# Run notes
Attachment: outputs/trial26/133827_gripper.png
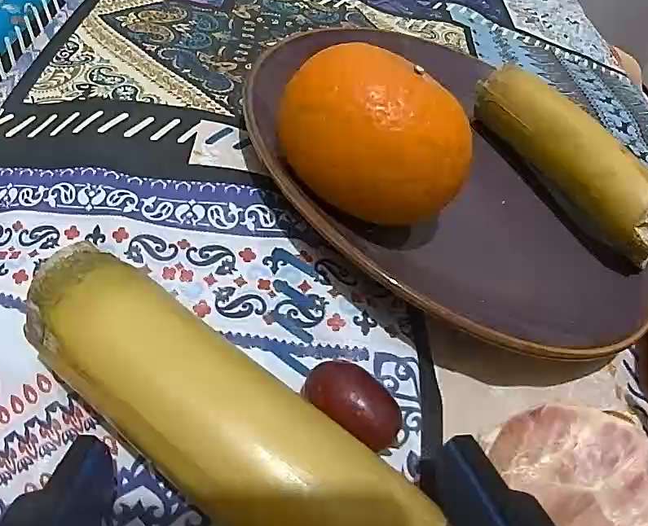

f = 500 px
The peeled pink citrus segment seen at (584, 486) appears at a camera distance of 8.8 cm.
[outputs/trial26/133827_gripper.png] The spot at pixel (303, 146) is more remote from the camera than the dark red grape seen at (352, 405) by 2.1 cm.
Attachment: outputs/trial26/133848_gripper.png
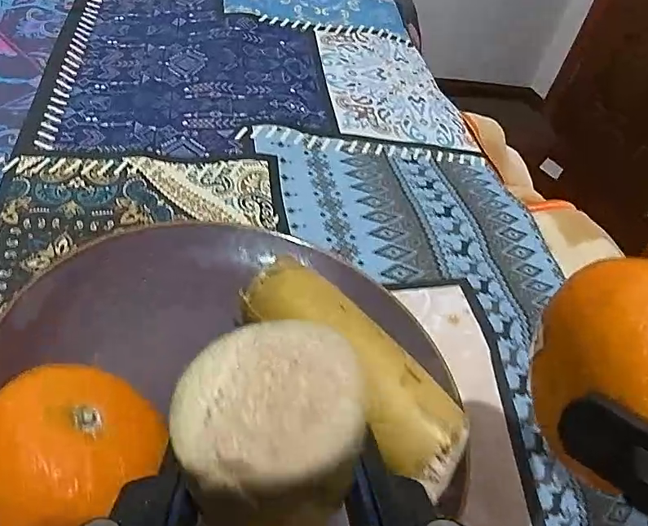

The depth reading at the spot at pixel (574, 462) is 10.9 cm.
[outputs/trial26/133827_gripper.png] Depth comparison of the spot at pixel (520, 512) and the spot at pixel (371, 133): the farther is the spot at pixel (371, 133).
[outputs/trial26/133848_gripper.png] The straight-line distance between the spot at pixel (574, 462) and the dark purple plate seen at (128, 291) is 18.0 cm.
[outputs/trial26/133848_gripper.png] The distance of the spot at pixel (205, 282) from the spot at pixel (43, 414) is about 11.2 cm.
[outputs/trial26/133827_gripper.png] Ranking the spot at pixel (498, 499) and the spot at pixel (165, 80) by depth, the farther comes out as the spot at pixel (165, 80).
